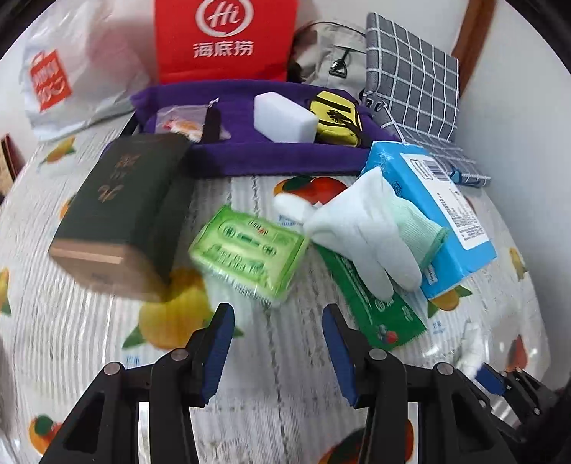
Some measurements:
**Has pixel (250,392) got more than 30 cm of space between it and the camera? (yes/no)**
No.

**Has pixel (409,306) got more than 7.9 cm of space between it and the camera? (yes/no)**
Yes.

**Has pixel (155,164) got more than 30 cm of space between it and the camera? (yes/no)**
No.

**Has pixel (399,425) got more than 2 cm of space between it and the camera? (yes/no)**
Yes.

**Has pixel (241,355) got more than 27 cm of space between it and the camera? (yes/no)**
No.

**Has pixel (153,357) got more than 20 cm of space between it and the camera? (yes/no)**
No.

